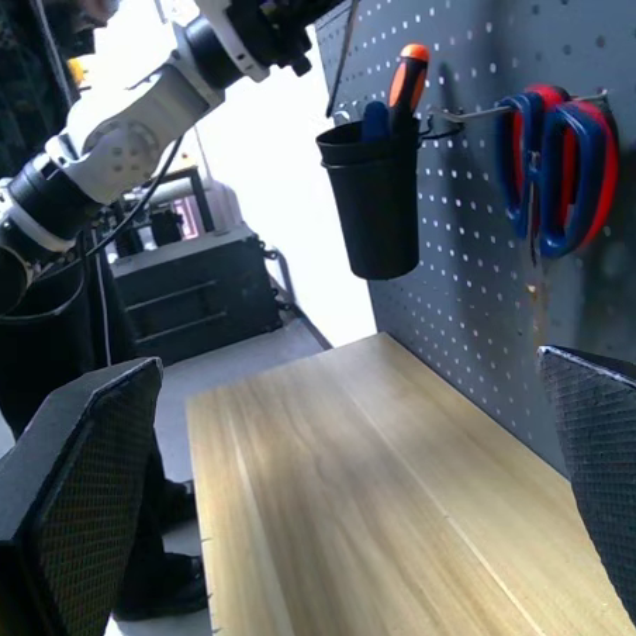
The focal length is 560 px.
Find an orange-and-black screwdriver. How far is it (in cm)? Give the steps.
Position in the image: (408, 78)
Opposite edges: (394, 127), (420, 45)
Size in pixels = sqrt((420 - 394)^2 + (127 - 45)^2) = 86 px
True size ≈ 5.9 cm
Depth = focal length * true size / size in pixels = 560 * 5.9 / 86 = 38.4 cm
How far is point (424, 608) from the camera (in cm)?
35.2
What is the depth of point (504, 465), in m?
0.456
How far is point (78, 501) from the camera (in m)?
0.066
